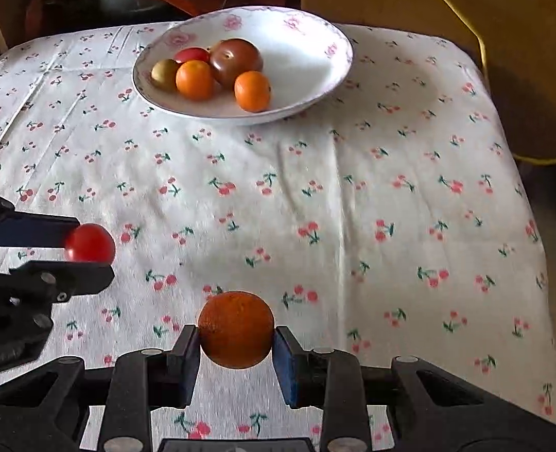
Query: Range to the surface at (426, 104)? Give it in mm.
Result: 276 millimeters.
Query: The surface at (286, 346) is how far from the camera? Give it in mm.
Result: 108 millimeters.
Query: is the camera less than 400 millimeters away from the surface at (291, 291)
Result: Yes.
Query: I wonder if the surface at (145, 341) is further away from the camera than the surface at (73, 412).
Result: Yes.
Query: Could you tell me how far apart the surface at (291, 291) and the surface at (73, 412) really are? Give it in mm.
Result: 140 millimeters.
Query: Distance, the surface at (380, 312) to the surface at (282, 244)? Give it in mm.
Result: 64 millimeters.
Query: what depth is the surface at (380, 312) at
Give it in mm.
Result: 185 millimeters.
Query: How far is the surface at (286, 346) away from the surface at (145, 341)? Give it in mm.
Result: 101 millimeters.
